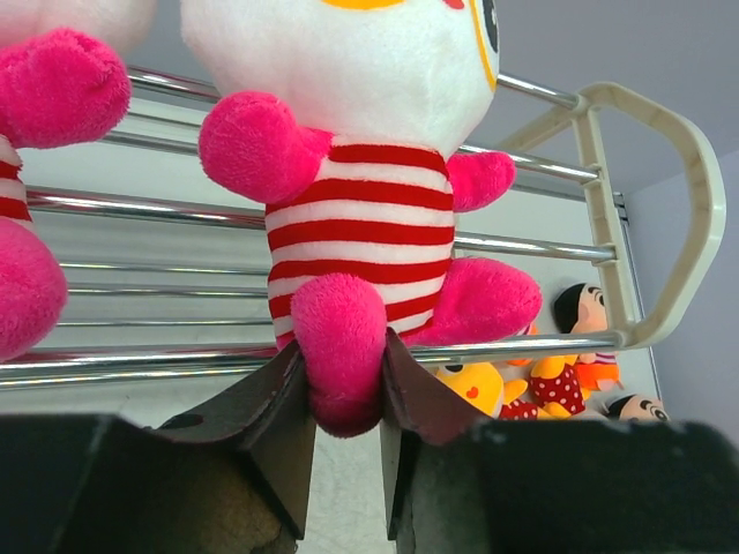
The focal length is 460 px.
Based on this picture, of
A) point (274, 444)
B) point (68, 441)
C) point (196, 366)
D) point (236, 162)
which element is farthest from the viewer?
point (196, 366)

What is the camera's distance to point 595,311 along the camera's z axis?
0.71 meters

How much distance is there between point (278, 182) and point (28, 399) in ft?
1.46

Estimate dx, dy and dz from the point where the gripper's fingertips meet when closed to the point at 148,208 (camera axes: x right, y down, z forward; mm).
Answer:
(-82, -46, 30)

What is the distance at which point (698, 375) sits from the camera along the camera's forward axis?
86.9cm

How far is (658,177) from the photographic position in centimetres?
91.3

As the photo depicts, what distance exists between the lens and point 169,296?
50.0cm

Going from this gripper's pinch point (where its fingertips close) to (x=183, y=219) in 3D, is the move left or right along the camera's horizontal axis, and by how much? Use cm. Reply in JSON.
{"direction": "left", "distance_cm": 7.1}

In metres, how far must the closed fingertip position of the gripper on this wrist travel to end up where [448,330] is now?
0.03

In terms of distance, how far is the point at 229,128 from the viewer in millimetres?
111

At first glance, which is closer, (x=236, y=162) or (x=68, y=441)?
(x=68, y=441)

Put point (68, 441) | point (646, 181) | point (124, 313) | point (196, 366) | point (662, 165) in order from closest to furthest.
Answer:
point (68, 441), point (196, 366), point (124, 313), point (662, 165), point (646, 181)

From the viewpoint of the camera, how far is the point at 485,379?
1.893 ft

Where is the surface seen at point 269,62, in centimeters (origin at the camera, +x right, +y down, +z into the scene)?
(-2.6, -5.9, 12.1)

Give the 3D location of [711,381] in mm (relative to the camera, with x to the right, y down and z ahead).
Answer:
(653, 188, 849)

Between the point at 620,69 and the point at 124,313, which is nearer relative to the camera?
the point at 124,313

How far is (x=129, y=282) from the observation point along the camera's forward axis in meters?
0.49

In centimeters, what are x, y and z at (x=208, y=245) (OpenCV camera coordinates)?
(-18.6, -4.3, 53.3)

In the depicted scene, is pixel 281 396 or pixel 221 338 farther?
pixel 221 338

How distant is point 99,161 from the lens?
49.9 cm

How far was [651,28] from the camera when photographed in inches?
19.11

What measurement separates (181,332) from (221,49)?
0.43 metres

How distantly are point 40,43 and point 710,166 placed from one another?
30.9cm

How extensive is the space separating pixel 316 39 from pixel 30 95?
78mm

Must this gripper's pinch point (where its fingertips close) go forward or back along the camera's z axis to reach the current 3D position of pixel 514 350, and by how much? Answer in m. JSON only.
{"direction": "forward", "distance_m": 0.098}

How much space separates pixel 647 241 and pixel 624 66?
1.751ft

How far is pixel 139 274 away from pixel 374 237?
0.44m
